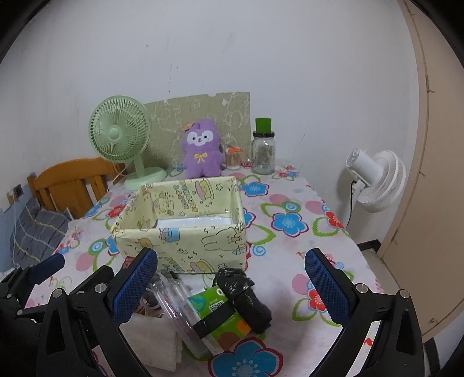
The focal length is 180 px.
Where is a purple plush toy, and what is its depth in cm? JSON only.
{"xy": [203, 159], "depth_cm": 56.3}
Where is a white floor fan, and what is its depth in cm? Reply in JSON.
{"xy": [379, 176], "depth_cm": 52.6}
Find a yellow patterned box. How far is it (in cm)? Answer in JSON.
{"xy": [208, 203], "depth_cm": 36.0}
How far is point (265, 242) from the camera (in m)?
0.319
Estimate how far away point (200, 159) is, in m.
0.562
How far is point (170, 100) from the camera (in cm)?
57.7
